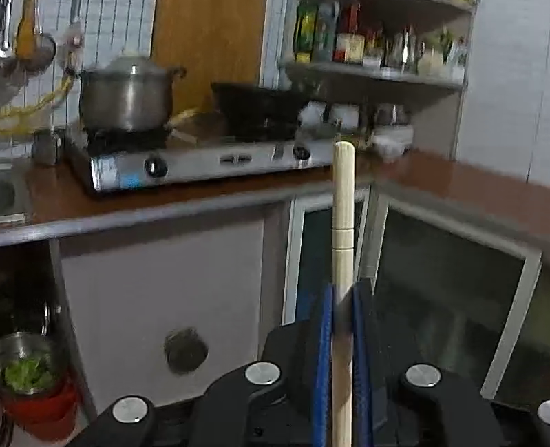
which one is more distant the stove at pixel [204, 163] or the pale chopstick at pixel [343, 246]
Tell me briefly.
The stove is further.
Need the farther of point [305, 328] and point [162, 140] from the camera. Tell me briefly.
The farther one is point [162, 140].
Check which of point [67, 257] and point [425, 335] is farther from the camera. Tell me briefly.
Point [425, 335] is further away.
Along the optical axis, what's the offset from point [547, 237] to point [18, 302], in mm? Roughly is fine. Tell me briefly.
Close to 264 millimetres.
Depth to point [352, 34], please. Measure in mm. Roughly is fine. Tell me briefly.
Point [352, 34] sits about 1454 millimetres away.
Distance from point [352, 34] to point [305, 328], in mm? Roughly is fine. Tell me briefly.
The distance is about 1562 millimetres.
Estimate, in the real 3D scene, the distance from the stove at pixel [204, 163] to the pale chopstick at pixel [343, 246]. Measure in mm. Roughly is fine. Tell me briefly.
Just about 886 millimetres.
